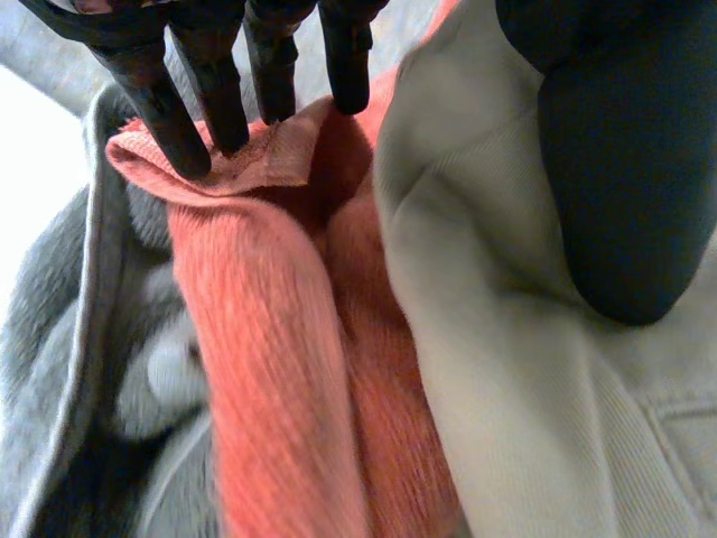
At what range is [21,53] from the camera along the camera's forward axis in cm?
40.9

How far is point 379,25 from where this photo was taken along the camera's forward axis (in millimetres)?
460

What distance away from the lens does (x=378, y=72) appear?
48.1 cm

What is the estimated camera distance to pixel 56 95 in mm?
431

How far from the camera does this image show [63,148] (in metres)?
0.406

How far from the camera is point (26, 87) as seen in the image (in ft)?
1.358
